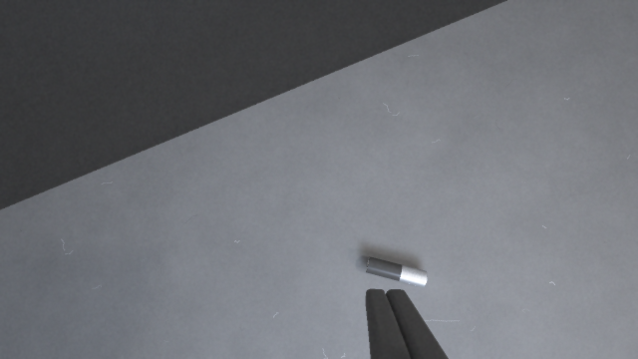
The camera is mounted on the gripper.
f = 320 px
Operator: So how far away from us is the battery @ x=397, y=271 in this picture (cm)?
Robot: 27.1 cm.
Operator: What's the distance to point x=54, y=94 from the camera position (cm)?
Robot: 126.9 cm.
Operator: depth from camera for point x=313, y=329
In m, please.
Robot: 0.276 m.
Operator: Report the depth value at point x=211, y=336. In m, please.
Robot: 0.281 m.
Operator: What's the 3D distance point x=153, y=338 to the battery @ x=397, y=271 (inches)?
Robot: 8.8 in.
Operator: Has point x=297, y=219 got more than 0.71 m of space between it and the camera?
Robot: Nope.
